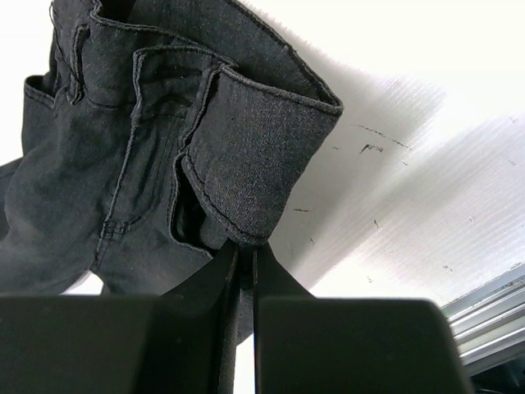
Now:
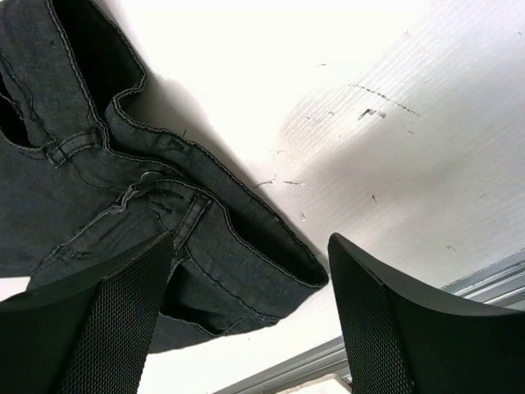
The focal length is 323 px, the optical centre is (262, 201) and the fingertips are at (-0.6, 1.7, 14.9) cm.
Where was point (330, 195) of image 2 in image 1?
[335, 221]
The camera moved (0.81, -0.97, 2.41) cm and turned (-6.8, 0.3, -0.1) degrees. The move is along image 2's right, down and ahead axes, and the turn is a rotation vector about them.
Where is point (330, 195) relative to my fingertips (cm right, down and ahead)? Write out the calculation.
Same point in image 1: (335, 221)
Lens distortion: small
With the camera's turn undone = (335, 221) rotated by (6.8, -0.3, 0.1) degrees = (333, 183)
Shift in y = 183 - 195 = -12 px
Pixels from centre = 183 - 201 = -18 px
Depth = (focal length * move down - pixels from centre * move ahead) / shift = (323 * (-0.97) - (-18) * 2.41) / (-12) = (-313.31 - (-43.38)) / (-12) = -269.93 / (-12) = 22.5 cm
Right of the camera = (x - centre x) * depth / focal length = (330 - 262) * 22.5 / 323 = 4.7 cm
Down from the camera = (y - centre y) * depth / focal length = (195 - 201) * 22.5 / 323 = -0.4 cm
Offset = (right, down, depth) - fingertips = (4.7, -0.4, 22.5) - (-0.6, 1.7, 14.9) = (5.3, -2.1, 7.6) cm
Between the fingers? no
